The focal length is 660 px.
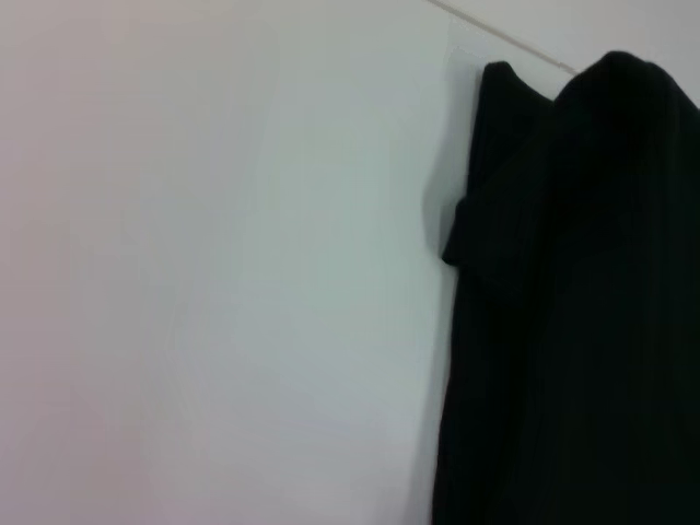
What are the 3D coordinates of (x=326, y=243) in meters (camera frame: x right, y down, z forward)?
(-0.006, -0.009, 0.254)

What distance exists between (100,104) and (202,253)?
0.063 metres

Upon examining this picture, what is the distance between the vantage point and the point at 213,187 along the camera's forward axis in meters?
0.241

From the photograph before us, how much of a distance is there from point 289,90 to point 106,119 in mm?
75

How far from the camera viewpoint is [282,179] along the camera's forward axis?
254 millimetres

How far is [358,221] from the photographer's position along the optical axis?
26.5cm

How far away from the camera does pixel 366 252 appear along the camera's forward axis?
262 millimetres

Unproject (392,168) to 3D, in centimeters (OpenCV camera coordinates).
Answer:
(2.1, -4.1, 28.3)

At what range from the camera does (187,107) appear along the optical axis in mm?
248

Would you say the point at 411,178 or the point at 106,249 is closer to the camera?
the point at 106,249

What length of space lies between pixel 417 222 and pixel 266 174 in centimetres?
6.8

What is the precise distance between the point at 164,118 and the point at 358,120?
0.082m

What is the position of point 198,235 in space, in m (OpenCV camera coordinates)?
(-0.050, -0.011, 0.233)

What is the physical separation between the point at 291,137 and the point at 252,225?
4.4 cm

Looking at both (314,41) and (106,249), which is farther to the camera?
(314,41)

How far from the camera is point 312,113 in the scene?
0.274 m

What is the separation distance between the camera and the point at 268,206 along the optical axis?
0.812 ft

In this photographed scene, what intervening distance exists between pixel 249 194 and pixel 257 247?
21 mm

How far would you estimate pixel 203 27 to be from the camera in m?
0.265

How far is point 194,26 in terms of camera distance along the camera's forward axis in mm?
263
